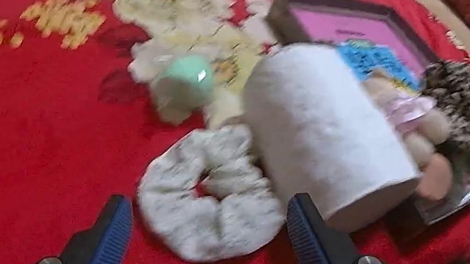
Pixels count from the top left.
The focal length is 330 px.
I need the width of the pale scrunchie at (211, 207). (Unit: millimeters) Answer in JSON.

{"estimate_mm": 81}

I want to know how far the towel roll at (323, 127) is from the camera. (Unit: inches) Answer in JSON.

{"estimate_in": 7.4}

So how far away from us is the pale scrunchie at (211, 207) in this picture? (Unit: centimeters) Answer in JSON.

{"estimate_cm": 19.9}

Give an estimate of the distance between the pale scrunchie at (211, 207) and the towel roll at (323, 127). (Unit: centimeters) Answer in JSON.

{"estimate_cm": 8.4}

